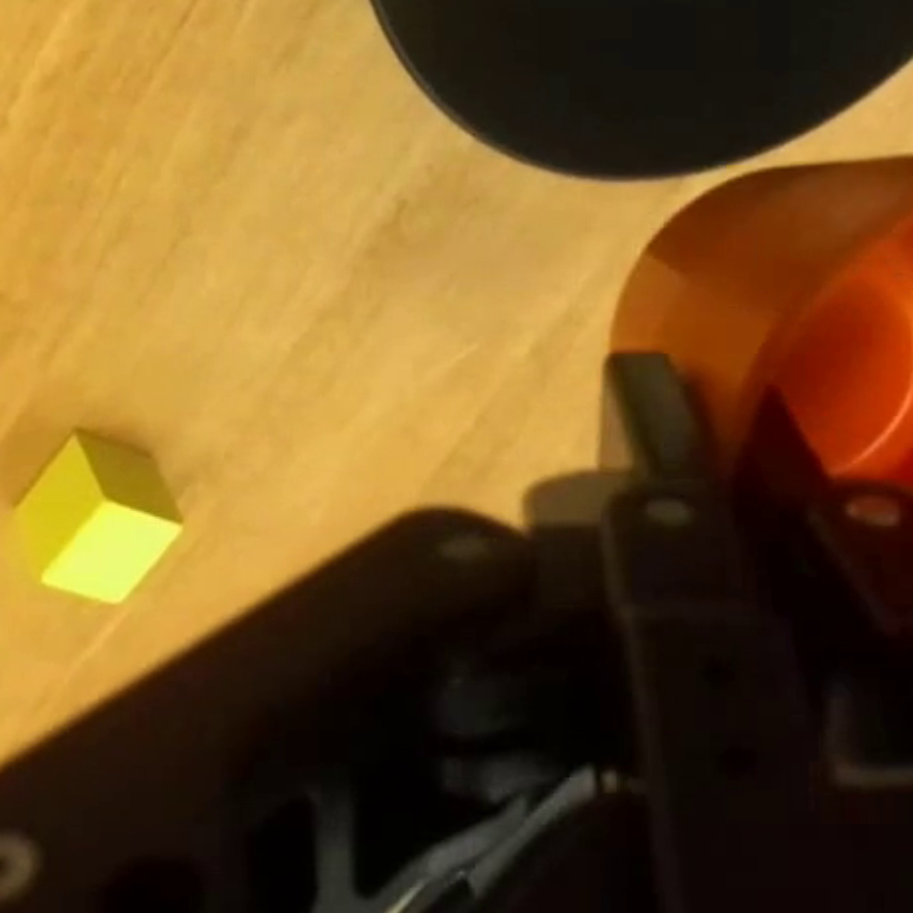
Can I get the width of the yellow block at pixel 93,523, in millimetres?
43 millimetres
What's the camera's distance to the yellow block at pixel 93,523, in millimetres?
411 millimetres
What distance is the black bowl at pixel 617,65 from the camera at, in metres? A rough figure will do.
0.37 metres
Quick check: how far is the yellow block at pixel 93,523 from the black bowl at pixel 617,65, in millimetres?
195 millimetres
